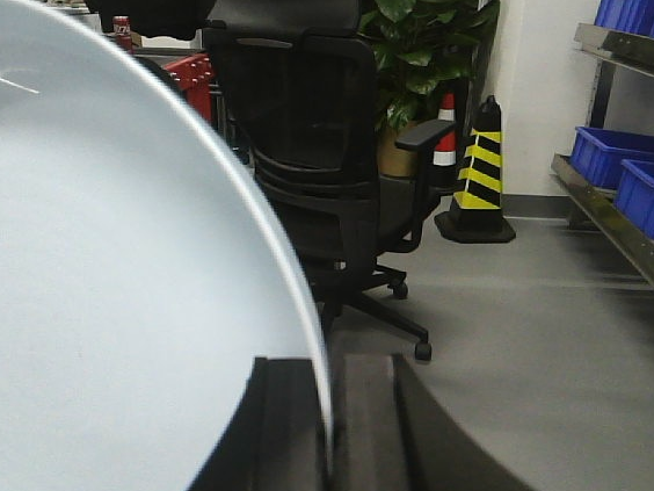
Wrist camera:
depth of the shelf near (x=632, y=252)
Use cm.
182.1

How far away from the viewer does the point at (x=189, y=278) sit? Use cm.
15.8

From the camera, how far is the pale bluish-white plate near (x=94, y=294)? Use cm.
16.6

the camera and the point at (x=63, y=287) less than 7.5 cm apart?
no

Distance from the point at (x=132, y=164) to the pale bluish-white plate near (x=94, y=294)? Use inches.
1.6

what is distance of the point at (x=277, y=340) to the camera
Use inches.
5.8

